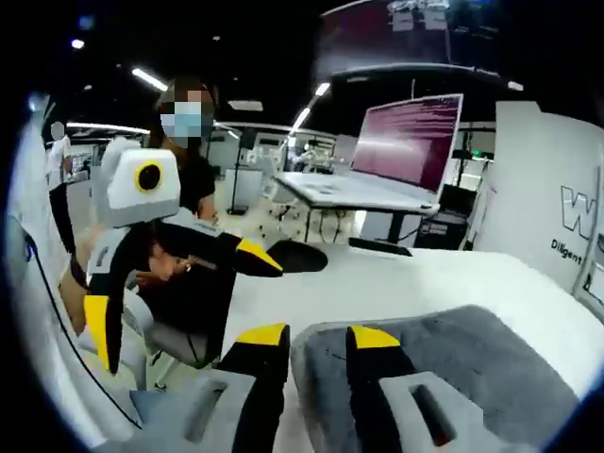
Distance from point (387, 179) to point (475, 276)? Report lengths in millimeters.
332 millimeters
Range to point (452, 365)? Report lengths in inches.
5.3 inches
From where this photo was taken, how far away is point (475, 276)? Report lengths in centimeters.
36.9 centimeters
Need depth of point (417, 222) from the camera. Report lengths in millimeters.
1931 millimeters
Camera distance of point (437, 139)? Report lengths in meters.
0.310 meters
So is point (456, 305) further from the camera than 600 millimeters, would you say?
no
